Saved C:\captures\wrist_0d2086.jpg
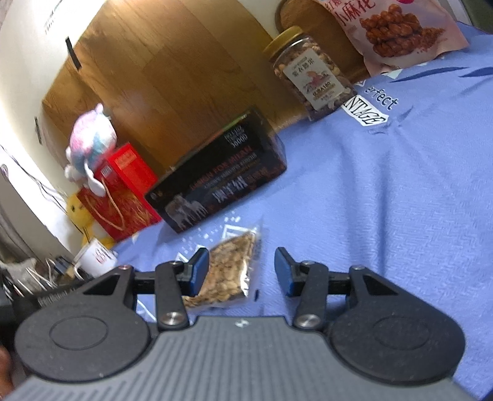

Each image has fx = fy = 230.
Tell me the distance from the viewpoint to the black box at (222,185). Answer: about 29.8 centimeters
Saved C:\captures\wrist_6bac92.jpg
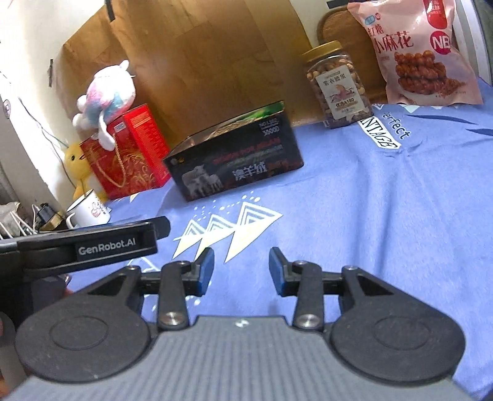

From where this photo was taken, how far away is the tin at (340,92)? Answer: about 34.4 centimeters
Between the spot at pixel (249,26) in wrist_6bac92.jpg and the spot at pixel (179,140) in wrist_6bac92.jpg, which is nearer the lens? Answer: the spot at pixel (249,26) in wrist_6bac92.jpg
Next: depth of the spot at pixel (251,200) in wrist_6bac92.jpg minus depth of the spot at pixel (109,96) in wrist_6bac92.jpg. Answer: about -11.1 centimeters
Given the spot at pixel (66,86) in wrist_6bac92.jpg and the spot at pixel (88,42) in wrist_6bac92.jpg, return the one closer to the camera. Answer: the spot at pixel (88,42) in wrist_6bac92.jpg
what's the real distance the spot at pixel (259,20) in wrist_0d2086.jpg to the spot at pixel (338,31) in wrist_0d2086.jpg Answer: about 15.6 centimeters
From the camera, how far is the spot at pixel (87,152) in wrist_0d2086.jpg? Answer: about 41.4 centimeters
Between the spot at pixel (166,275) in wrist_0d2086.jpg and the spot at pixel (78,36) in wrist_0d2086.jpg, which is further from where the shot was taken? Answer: the spot at pixel (78,36) in wrist_0d2086.jpg
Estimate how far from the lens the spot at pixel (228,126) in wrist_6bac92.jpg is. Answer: about 41.3 centimeters
